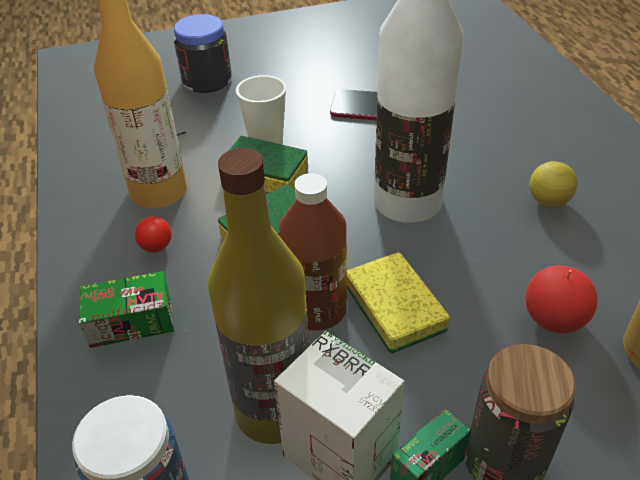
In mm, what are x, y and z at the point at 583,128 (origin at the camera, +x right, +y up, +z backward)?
(380, 161, -987)

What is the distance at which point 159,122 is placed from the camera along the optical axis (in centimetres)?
81.1

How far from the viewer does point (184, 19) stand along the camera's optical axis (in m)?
1.056

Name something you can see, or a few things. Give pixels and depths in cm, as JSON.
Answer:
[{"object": "bottle", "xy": [255, 298], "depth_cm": 50.5}, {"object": "sponge", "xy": [396, 302], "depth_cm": 72.7}]

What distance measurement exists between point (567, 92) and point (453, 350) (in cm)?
54.4

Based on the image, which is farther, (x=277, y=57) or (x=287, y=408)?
(x=277, y=57)

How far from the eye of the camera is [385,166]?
2.663 ft

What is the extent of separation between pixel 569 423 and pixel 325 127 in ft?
1.785

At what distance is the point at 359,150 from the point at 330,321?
32.0 centimetres

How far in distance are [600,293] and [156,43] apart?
849 millimetres

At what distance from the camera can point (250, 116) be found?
0.921 meters

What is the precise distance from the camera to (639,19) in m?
2.730

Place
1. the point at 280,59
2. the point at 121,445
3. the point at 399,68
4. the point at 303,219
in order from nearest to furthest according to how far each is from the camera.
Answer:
the point at 121,445
the point at 303,219
the point at 399,68
the point at 280,59

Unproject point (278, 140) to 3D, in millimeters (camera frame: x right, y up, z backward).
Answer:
(-58, 140, -961)

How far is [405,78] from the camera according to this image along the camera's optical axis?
28.22 inches

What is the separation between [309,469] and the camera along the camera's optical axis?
60.4 cm

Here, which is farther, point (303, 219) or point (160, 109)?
point (160, 109)

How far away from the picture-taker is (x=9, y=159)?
217.2 centimetres
